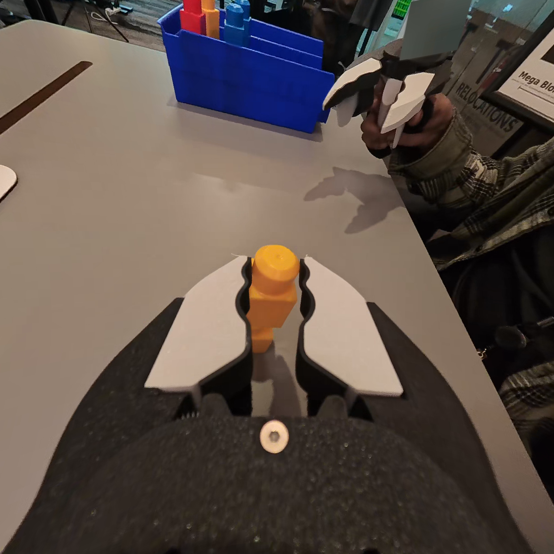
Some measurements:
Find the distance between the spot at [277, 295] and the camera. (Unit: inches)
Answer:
5.5
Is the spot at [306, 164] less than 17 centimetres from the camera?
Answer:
Nope.
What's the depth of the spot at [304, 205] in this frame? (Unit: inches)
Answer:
13.4
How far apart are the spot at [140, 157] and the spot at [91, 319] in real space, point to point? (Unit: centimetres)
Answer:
24.1
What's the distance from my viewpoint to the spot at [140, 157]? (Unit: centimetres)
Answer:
32.3
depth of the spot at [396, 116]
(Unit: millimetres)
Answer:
243
